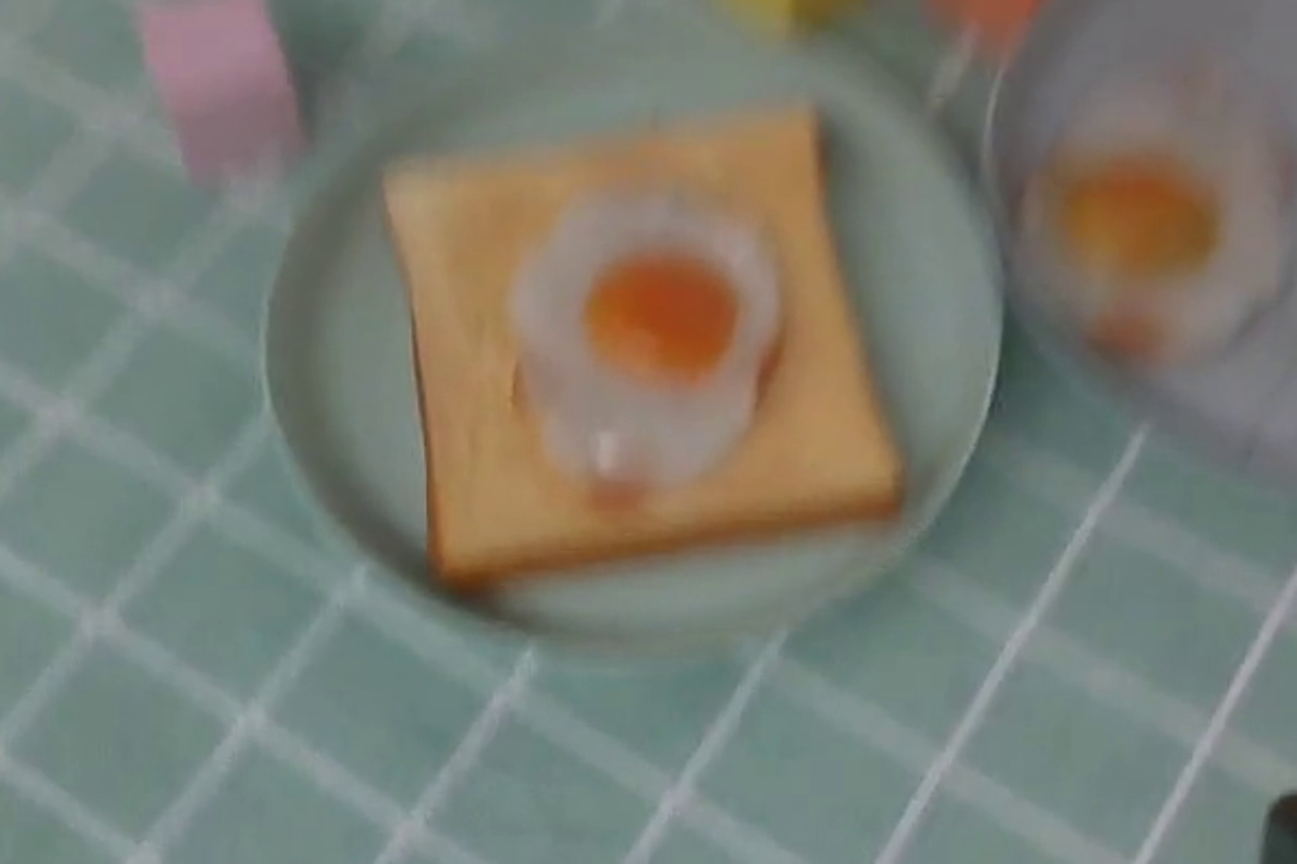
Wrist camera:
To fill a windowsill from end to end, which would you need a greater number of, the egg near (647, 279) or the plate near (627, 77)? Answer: The egg
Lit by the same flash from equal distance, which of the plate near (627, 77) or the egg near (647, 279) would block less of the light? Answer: The egg
